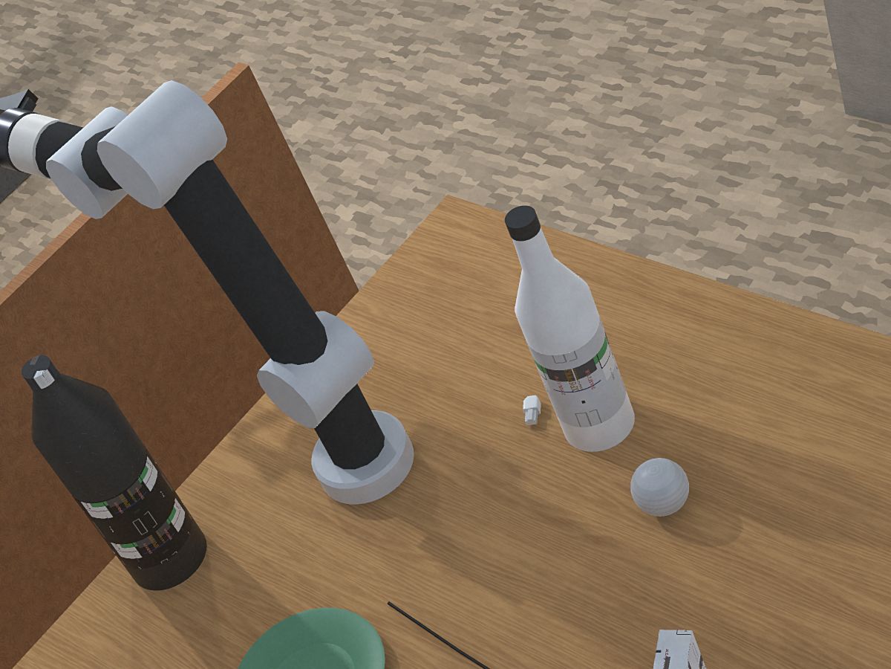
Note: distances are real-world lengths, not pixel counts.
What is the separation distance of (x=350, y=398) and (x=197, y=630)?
11.34 inches

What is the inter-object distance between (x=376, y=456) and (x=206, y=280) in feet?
1.884

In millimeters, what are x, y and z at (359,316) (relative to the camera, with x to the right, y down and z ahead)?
(-101, -21, 2055)

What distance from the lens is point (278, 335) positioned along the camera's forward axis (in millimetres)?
1713

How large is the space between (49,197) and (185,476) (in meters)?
1.380

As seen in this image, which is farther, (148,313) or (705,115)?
(705,115)

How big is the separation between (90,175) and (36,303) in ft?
1.248

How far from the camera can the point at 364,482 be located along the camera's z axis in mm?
1827

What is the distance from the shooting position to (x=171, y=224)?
224.7 cm

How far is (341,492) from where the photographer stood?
1839 mm

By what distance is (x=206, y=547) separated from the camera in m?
1.877

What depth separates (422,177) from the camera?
10.752ft

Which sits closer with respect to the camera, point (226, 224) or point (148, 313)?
point (226, 224)

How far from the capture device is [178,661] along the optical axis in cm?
178.3

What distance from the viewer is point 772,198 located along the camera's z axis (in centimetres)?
294.8

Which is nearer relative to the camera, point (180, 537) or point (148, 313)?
point (180, 537)

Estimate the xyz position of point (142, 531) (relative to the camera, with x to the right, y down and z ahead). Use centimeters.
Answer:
(-30.9, 20.2, 179.1)
